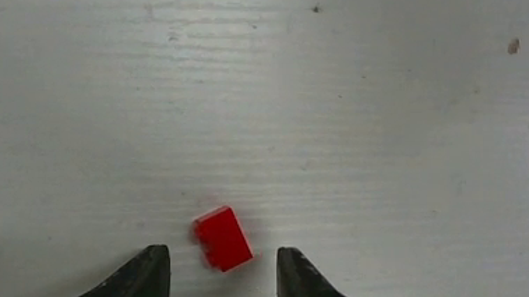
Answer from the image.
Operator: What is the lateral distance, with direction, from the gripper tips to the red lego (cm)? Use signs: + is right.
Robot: -0.3
